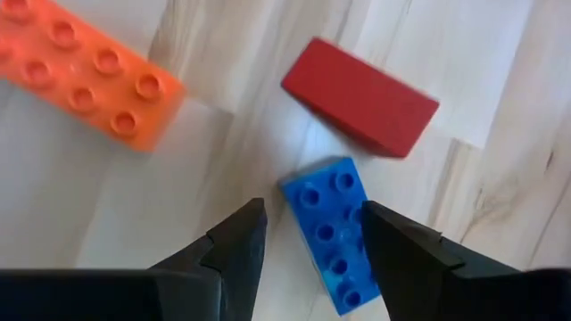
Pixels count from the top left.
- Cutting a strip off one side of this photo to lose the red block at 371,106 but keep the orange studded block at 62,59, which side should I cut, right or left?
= right
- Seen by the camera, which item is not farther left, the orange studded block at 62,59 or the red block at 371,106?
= the red block
